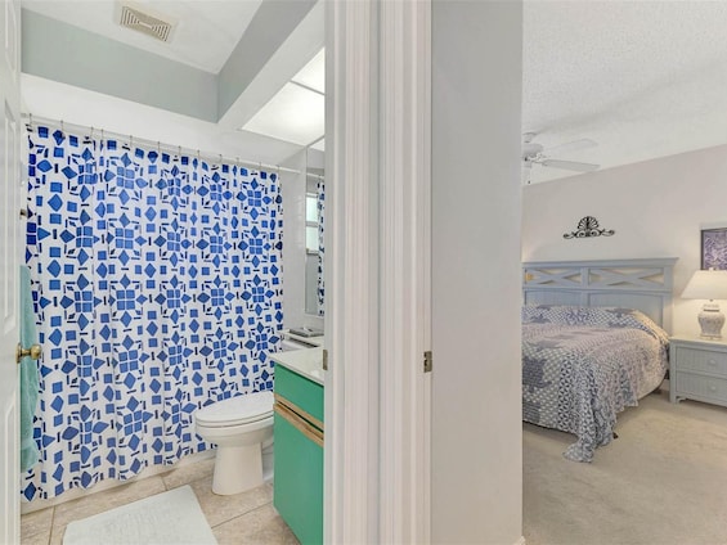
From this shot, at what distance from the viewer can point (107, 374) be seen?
216cm

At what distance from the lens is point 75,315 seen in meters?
2.06

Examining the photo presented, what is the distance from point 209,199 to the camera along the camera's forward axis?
249 cm

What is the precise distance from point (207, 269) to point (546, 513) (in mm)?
2360

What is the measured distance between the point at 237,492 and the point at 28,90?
2.36m

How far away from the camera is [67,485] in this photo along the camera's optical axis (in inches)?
79.4

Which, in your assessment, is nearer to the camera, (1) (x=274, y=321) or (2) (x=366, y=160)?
(2) (x=366, y=160)

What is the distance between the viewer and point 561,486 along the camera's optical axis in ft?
6.58

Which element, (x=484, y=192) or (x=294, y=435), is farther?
(x=294, y=435)

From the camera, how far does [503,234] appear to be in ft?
4.36

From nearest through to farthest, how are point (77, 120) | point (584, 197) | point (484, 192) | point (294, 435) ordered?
point (484, 192)
point (294, 435)
point (77, 120)
point (584, 197)

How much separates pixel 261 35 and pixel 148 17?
59 centimetres

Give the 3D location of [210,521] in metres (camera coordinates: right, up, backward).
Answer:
(-0.73, -1.19, -1.81)

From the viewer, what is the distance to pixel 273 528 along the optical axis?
1.74 metres

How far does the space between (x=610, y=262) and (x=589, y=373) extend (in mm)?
2148

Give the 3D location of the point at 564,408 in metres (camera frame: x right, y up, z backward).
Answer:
(1.36, -0.92, -2.47)

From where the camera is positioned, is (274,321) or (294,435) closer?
(294,435)

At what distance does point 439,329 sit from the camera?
1092 millimetres

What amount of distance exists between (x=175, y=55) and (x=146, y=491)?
98.7 inches

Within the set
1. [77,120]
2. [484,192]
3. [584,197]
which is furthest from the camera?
[584,197]

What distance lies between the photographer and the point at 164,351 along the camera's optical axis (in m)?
2.33

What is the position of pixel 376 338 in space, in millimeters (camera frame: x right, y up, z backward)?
(37, -182, -1022)

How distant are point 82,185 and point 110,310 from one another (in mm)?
704
